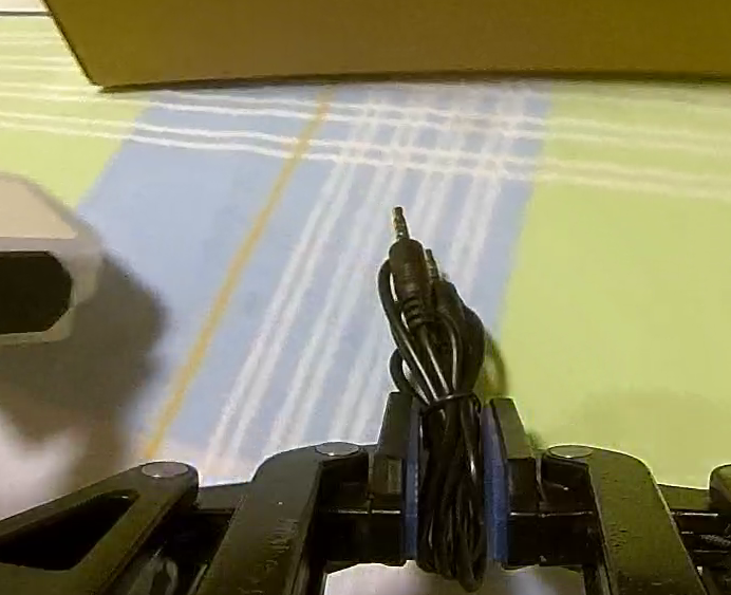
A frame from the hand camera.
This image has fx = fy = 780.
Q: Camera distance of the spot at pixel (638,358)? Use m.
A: 0.174
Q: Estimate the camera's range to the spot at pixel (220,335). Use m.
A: 0.204
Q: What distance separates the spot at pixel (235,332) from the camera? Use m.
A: 0.204
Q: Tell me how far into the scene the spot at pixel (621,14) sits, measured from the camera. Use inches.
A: 7.9
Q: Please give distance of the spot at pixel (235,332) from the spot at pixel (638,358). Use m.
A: 0.101
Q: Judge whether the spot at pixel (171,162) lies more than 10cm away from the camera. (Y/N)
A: Y
